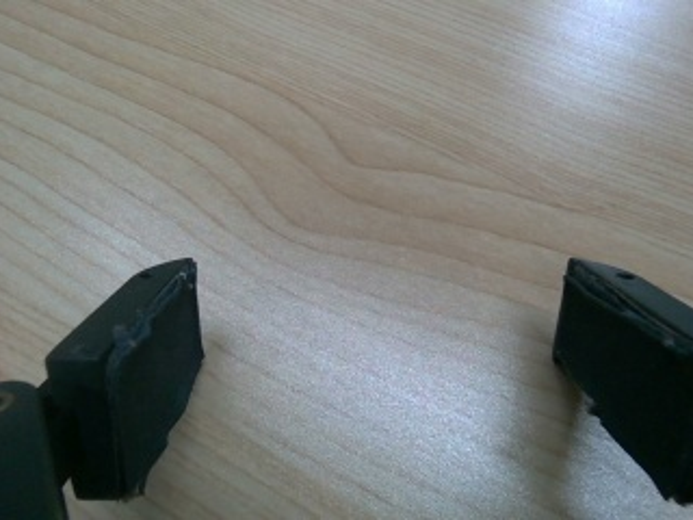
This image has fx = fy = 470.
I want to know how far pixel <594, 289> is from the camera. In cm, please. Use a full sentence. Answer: From where the picture was taken, pixel <594, 289> is about 8 centimeters away.
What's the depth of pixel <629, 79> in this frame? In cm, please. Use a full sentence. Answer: The distance between the lens and pixel <629, 79> is 15 centimeters.
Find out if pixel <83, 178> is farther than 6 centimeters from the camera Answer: Yes
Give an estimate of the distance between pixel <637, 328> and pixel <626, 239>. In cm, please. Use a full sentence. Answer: Pixel <637, 328> and pixel <626, 239> sit about 6 centimeters from each other.
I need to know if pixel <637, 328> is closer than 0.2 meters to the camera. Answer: Yes
